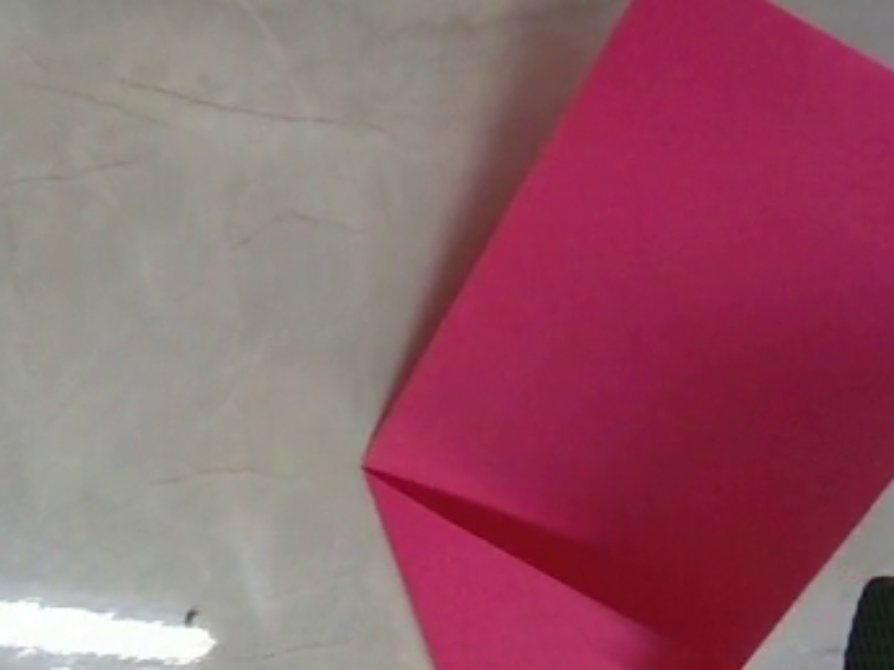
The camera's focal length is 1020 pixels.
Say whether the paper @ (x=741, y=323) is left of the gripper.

No.

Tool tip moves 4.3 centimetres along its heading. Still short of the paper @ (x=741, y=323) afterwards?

Yes.

